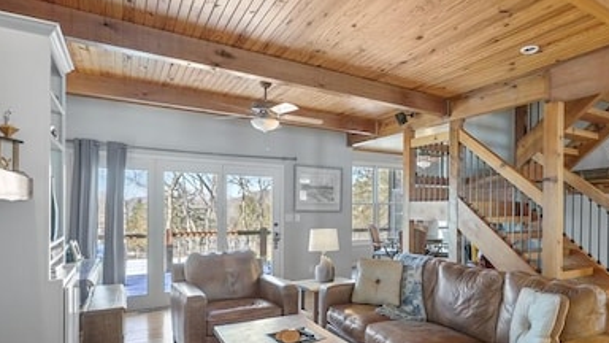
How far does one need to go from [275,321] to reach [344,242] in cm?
389

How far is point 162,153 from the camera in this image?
5619 millimetres

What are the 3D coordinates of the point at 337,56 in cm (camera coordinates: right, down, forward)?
(31, -97, 352)

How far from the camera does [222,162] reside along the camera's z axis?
5917mm

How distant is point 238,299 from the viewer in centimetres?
385

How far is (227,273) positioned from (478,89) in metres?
3.24

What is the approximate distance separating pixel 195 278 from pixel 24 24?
7.42 feet

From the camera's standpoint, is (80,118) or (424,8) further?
(80,118)

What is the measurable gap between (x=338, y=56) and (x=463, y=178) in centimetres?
213

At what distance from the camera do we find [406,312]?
312 centimetres

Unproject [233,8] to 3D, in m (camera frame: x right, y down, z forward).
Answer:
(-0.42, -1.04, 2.80)

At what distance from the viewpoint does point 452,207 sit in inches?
174

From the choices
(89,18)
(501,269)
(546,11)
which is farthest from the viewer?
(501,269)

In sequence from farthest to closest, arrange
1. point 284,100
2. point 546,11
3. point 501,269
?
point 284,100
point 501,269
point 546,11

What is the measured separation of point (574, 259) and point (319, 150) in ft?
13.1

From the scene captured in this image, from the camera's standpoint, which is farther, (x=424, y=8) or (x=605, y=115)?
(x=605, y=115)

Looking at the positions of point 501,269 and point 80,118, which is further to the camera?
point 80,118

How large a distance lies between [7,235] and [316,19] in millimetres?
2339

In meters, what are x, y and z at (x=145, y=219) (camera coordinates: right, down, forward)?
(-2.02, 0.67, 5.54)

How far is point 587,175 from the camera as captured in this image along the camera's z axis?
4414 mm

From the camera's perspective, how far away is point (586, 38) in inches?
110

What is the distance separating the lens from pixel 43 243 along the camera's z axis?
2.69 meters

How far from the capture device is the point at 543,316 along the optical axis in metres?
2.05
